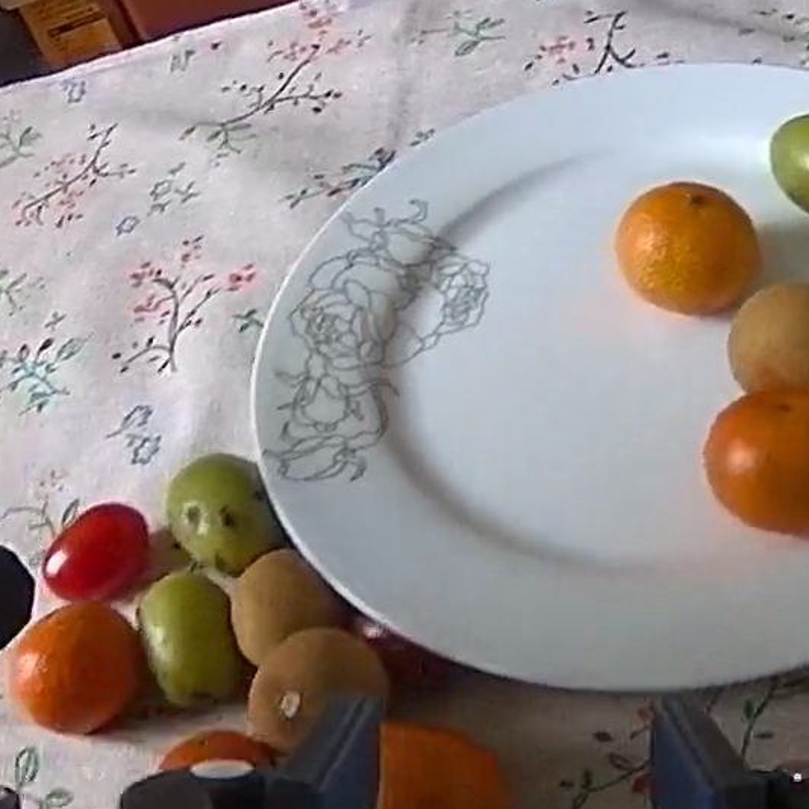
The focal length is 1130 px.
What is the true 3D distance from the small orange located at x=687, y=246 to the small red tomato located at x=106, y=540 (cm)? Answer in JSON.

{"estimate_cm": 16.0}

What's the camera depth reading for the plate located at x=476, y=424 (cm)? Answer in JSON.

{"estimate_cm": 27.5}

the small orange located at x=687, y=246, width
[cm] Answer in JSON.

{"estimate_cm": 3.6}

